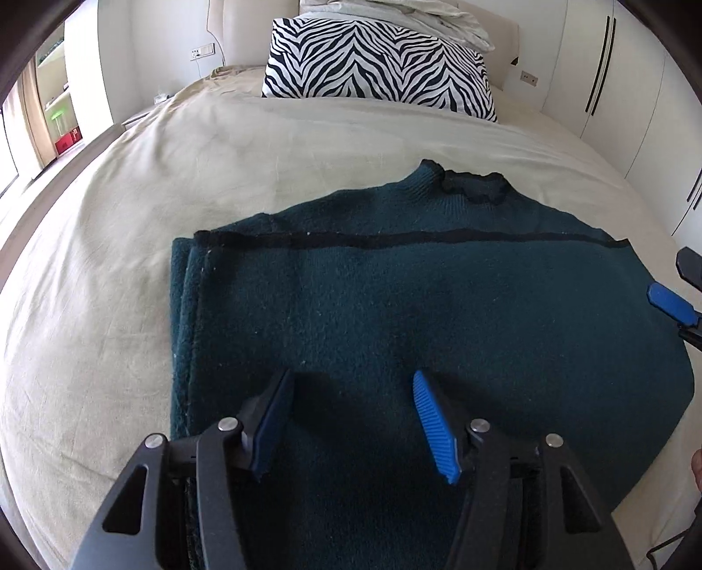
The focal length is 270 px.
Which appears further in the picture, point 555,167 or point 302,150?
point 555,167

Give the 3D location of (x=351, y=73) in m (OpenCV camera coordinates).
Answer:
(0.000, -0.518, 0.440)

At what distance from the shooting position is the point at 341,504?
8.5 cm

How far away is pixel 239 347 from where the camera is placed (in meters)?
0.116

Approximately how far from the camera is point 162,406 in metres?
0.105

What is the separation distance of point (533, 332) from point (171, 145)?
484 millimetres

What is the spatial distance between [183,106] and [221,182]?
22.72 inches

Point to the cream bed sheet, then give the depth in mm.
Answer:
(153, 184), 220 mm

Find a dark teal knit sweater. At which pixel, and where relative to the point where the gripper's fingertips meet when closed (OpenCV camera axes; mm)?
(417, 316), offset (33, -28, 0)

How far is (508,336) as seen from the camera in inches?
5.07

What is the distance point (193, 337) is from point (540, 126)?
1.086 meters

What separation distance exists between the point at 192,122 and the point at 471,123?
1.810ft

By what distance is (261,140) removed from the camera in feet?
0.907

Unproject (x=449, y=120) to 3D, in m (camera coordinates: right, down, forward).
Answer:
(0.188, -0.352, 0.406)

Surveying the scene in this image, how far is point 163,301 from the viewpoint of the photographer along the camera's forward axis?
0.139 metres

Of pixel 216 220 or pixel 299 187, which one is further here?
pixel 299 187

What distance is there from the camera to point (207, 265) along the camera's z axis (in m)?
0.133

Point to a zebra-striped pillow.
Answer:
(377,65)

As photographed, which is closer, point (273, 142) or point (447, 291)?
point (447, 291)

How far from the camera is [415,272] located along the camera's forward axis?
0.479ft
